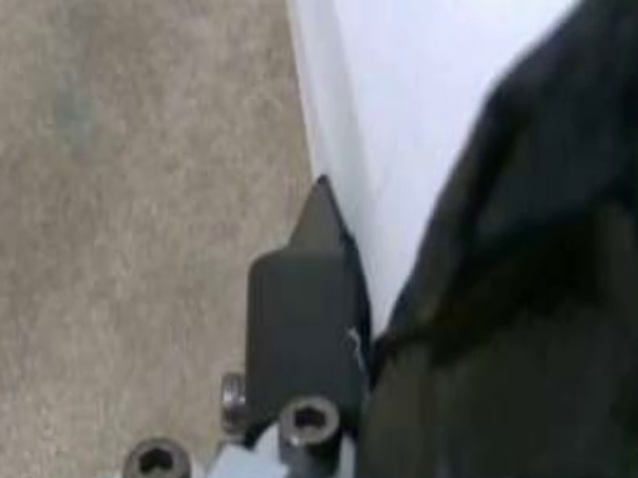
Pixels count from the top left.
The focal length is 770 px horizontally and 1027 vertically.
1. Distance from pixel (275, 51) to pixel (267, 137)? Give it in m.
Estimated: 0.043 m.
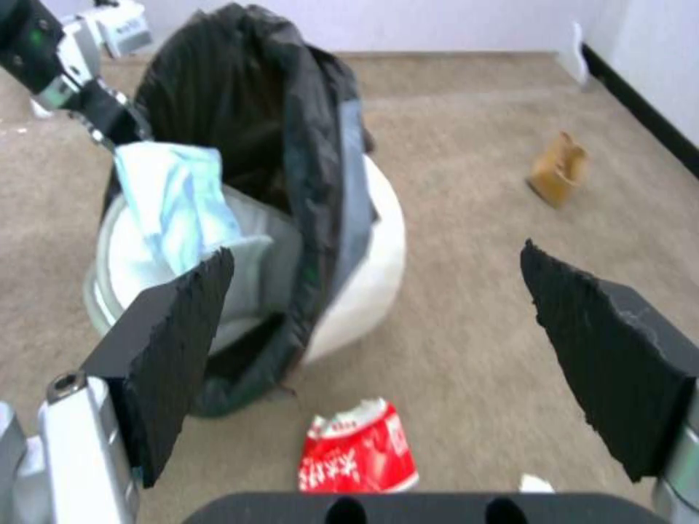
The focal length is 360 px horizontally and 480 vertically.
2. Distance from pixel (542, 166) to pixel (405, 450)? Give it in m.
Estimated: 0.673 m.
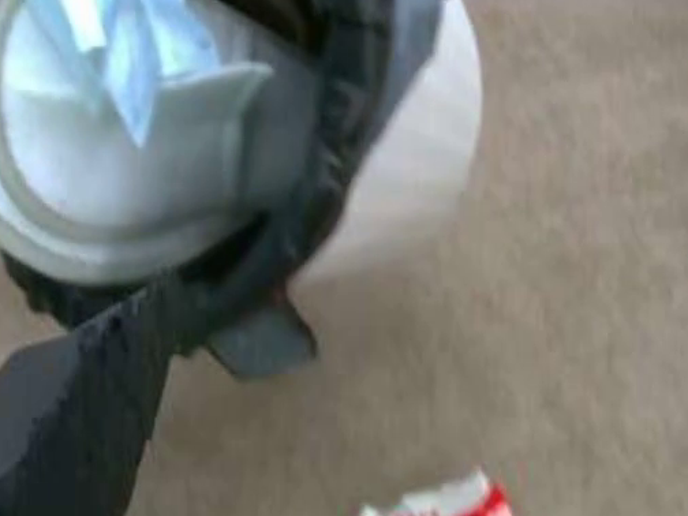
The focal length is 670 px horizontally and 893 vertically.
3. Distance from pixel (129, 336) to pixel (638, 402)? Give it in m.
Estimated: 0.619 m.
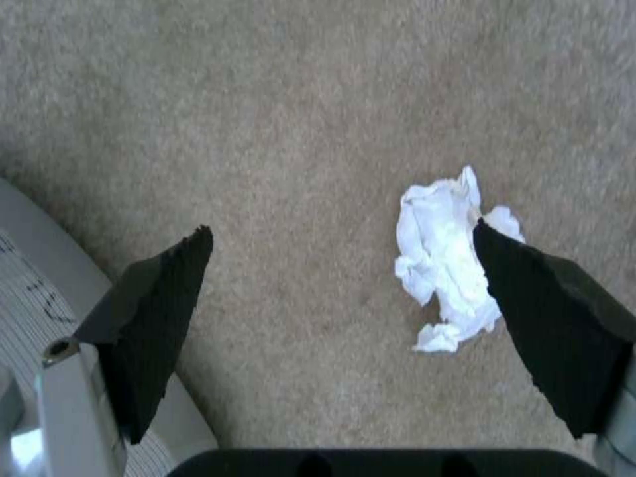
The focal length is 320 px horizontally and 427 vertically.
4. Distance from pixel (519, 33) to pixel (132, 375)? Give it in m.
Estimated: 0.236 m.
